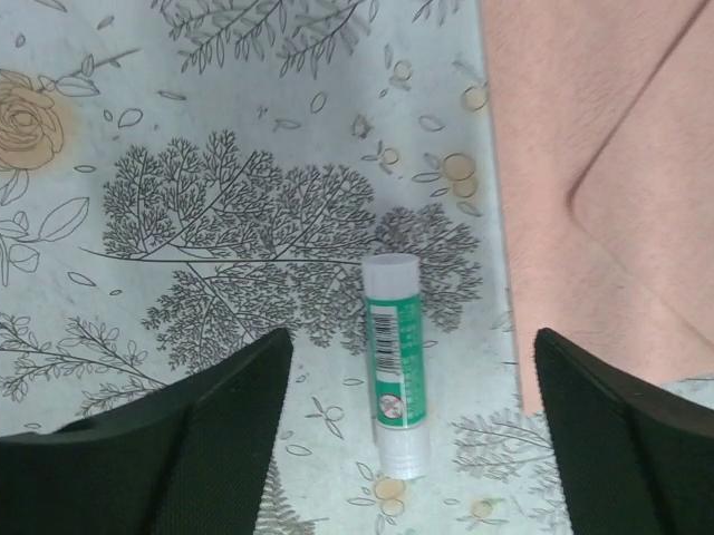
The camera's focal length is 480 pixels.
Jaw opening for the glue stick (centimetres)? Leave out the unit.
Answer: 1.9
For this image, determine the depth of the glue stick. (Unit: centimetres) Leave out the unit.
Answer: 16.0
